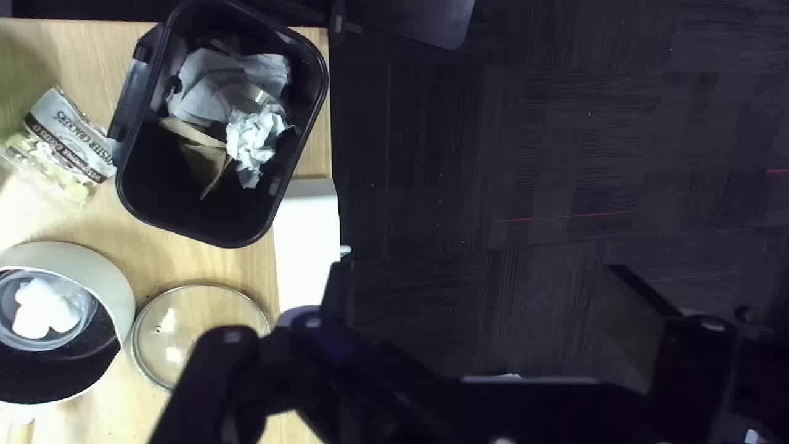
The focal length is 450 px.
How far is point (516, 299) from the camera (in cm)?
158.8
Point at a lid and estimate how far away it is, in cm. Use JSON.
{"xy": [193, 309], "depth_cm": 58.3}
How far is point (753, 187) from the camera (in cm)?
168.3
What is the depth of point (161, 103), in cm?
39.2
